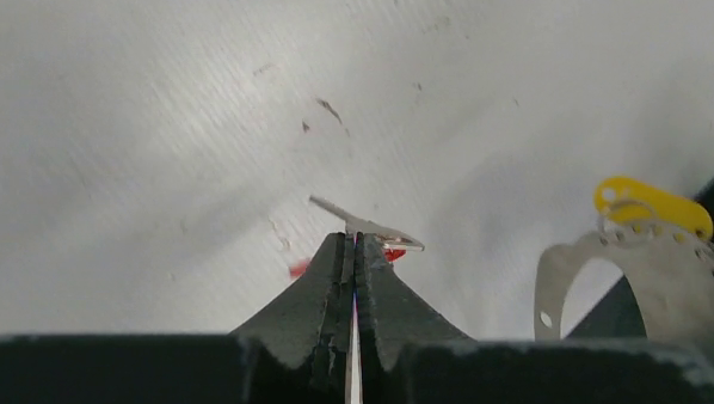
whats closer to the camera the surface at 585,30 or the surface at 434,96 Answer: the surface at 434,96
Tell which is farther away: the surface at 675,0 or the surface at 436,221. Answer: the surface at 675,0
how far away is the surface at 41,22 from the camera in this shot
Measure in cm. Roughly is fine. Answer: 21 centimeters
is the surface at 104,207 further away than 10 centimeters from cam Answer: yes
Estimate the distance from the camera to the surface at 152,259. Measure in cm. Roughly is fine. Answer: 25 centimeters
